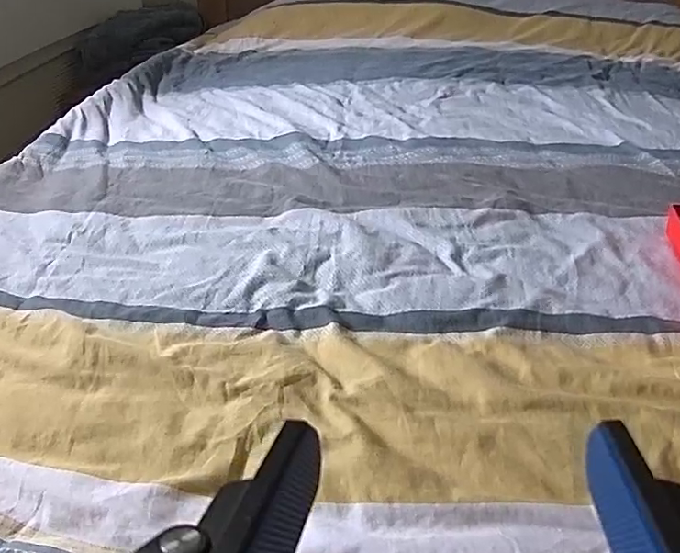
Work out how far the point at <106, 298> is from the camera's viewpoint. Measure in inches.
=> 21 in
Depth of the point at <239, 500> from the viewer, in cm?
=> 9 cm
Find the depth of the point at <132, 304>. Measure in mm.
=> 532 mm
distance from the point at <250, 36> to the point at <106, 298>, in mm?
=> 1250 mm
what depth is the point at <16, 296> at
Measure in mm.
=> 551 mm
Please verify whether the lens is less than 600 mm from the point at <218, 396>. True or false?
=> True
